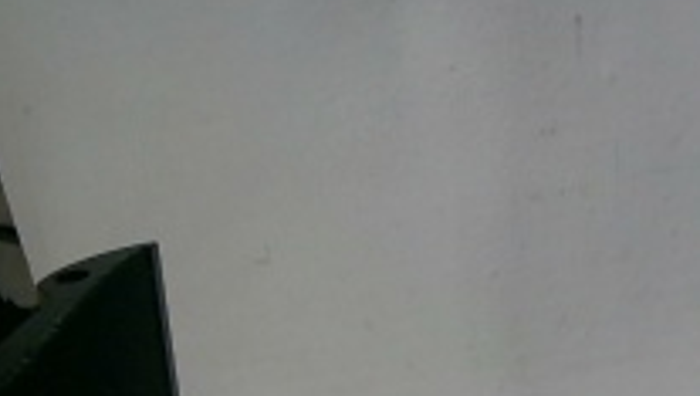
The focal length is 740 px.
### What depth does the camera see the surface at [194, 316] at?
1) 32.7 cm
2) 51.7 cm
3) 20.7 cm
1

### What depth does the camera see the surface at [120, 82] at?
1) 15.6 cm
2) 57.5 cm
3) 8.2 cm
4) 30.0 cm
4

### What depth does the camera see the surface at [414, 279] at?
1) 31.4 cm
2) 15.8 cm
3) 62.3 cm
1

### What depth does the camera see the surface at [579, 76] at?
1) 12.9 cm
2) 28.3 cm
2

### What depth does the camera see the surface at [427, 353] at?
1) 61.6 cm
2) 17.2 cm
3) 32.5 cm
3

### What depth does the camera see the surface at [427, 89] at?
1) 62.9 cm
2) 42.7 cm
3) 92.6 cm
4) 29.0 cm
4

